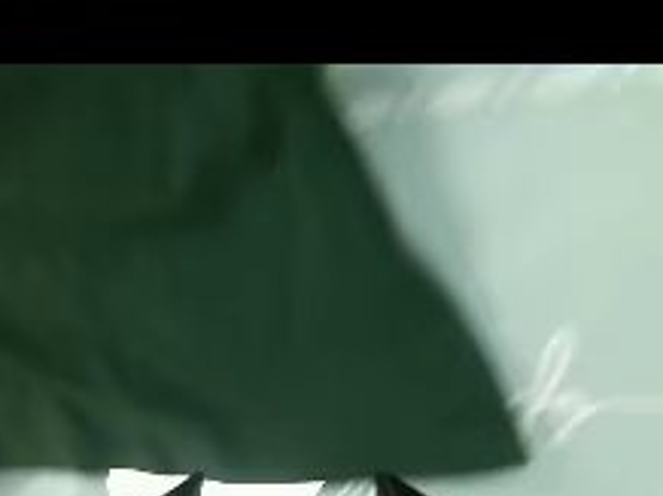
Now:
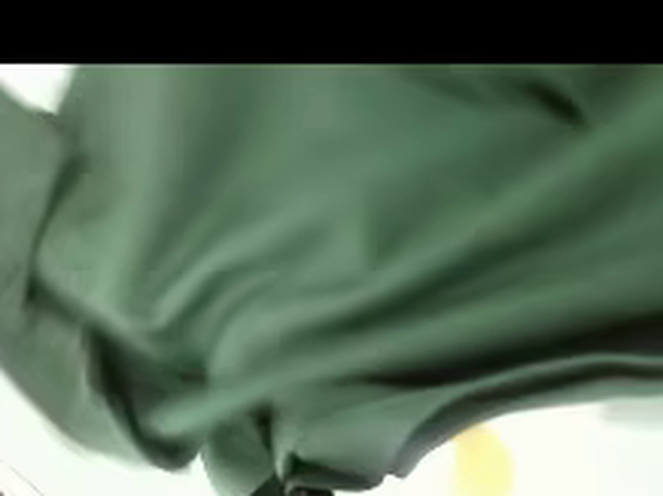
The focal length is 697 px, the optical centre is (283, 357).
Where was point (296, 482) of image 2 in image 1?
on the gripper
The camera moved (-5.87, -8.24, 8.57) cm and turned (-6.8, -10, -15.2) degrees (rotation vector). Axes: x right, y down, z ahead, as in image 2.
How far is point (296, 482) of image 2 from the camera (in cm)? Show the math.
Match in image 1: it moves with the camera, so can't triangulate
Depth: about 18.6 cm
